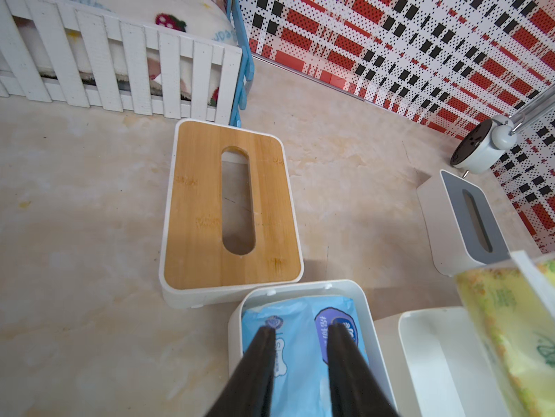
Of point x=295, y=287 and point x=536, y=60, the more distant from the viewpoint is point x=536, y=60.
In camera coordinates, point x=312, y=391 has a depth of 0.17 m.
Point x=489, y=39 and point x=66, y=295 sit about 0.82 m from each other.
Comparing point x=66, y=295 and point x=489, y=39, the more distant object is point x=489, y=39.
